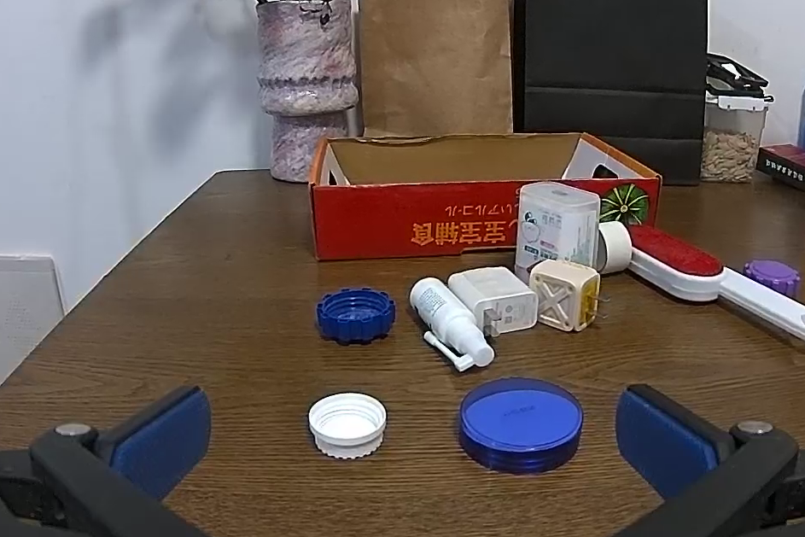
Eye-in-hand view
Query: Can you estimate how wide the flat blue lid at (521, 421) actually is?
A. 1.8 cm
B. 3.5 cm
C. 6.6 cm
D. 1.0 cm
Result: C. 6.6 cm
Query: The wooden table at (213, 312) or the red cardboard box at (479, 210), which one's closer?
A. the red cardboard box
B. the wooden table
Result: B. the wooden table
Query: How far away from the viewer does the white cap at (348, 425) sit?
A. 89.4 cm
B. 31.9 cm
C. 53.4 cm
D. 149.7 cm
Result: B. 31.9 cm
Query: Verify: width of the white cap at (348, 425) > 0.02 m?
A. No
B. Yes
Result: B. Yes
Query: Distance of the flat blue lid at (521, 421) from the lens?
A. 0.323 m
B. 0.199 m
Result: A. 0.323 m
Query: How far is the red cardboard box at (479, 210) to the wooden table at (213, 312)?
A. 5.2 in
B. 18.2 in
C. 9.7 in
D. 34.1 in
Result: C. 9.7 in
